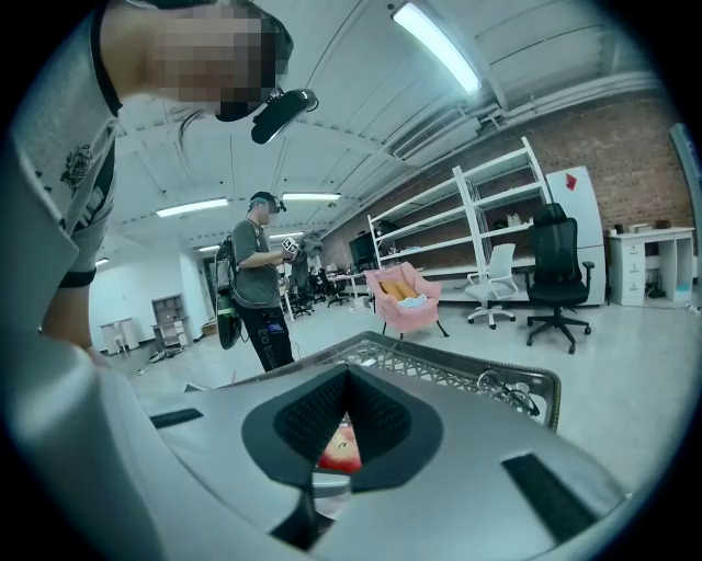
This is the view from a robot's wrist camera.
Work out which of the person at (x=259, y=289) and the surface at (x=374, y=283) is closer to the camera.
the person at (x=259, y=289)
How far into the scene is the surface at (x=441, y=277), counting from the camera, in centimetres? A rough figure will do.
249 centimetres
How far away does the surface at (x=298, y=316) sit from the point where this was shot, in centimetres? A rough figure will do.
368 centimetres
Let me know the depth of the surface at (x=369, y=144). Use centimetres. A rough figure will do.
184 centimetres
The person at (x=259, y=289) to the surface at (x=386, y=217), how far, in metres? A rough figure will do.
2.52 metres
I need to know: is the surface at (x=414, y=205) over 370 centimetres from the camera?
no
